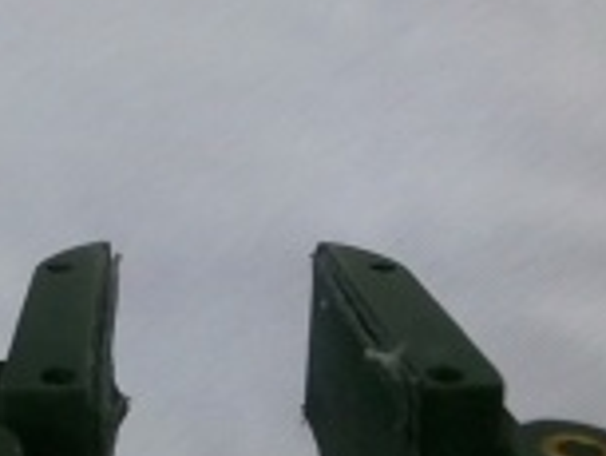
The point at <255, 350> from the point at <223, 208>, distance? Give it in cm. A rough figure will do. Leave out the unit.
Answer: 4
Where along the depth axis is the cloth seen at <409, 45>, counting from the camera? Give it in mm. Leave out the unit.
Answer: 240
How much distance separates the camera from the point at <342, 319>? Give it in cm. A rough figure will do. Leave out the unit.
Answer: 9
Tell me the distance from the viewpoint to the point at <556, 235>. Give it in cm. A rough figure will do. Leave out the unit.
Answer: 20
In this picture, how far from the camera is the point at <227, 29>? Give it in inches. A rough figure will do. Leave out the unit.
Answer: 10
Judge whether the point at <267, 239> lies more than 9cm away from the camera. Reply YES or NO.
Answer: YES
